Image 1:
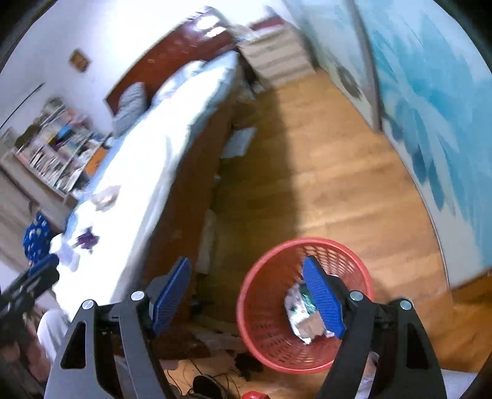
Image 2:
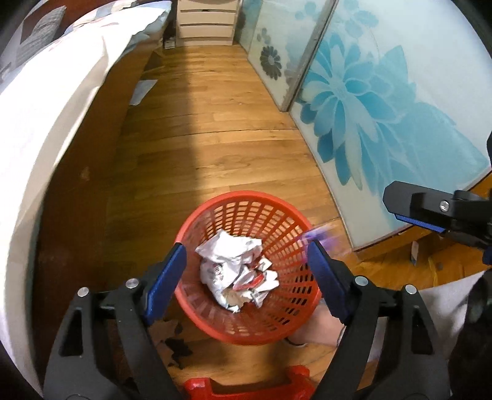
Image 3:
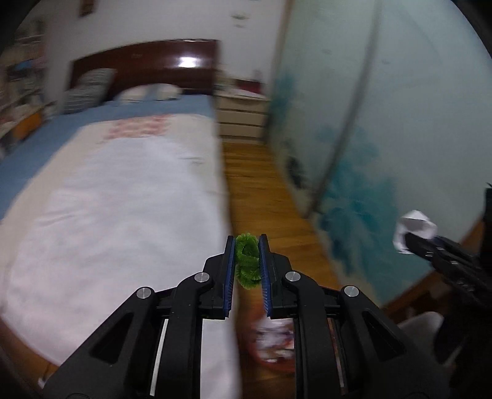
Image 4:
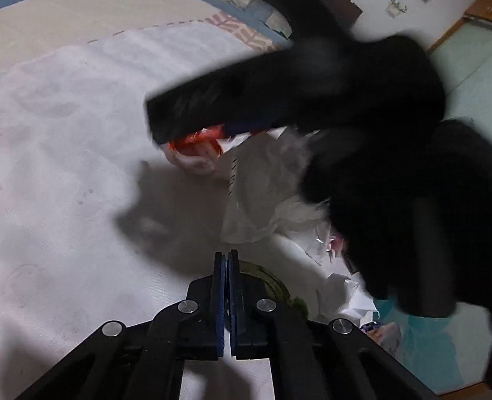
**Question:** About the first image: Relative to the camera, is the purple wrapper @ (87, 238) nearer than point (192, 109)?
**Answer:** yes

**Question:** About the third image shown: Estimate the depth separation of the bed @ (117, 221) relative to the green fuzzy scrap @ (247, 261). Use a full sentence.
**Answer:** How much farther the bed @ (117, 221) is than the green fuzzy scrap @ (247, 261) from the camera: 10 inches.

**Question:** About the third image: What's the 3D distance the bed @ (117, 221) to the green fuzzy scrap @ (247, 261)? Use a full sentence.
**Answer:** A string stretched from the bed @ (117, 221) to the green fuzzy scrap @ (247, 261) would measure 15 inches.

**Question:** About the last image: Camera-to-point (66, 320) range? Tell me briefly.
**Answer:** Point (66, 320) sits 3 inches from the camera.

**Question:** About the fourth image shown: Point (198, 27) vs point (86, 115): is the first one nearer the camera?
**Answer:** no

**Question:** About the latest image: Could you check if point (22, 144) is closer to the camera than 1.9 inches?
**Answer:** no

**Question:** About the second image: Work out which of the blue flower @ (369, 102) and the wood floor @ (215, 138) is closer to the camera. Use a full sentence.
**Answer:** Looking at the blue flower @ (369, 102) and the wood floor @ (215, 138), the camera sits closer to the blue flower.

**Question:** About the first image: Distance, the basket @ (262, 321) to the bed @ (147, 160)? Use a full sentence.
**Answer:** As the crow flies, the basket @ (262, 321) to the bed @ (147, 160) is 17 inches.

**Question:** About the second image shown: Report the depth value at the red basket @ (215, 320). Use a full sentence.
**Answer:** By my estimate, the red basket @ (215, 320) is 11 inches from the camera.

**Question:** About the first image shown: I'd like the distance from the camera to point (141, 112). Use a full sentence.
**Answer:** By my estimate, point (141, 112) is 61 inches from the camera.

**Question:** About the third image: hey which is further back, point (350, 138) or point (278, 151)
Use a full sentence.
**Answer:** Of the pair point (350, 138) and point (278, 151), the one farther out is point (278, 151).

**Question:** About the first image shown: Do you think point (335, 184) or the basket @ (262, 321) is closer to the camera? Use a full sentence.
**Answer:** Between point (335, 184) and the basket @ (262, 321), the one closer to the camera is the basket @ (262, 321).

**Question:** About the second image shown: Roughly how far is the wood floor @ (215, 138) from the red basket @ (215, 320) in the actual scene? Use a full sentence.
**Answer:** The wood floor @ (215, 138) and the red basket @ (215, 320) sit about 25 inches from each other.

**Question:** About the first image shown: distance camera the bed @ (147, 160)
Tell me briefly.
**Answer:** Measured from the camera, the bed @ (147, 160) is 14 inches away.

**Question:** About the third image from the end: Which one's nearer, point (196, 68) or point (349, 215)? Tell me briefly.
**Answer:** Depth-wise, of point (196, 68) and point (349, 215), the nearer is point (349, 215).

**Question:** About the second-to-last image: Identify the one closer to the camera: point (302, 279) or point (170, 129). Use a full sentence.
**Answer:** Of point (302, 279) and point (170, 129), the lower depth value goes to point (302, 279).

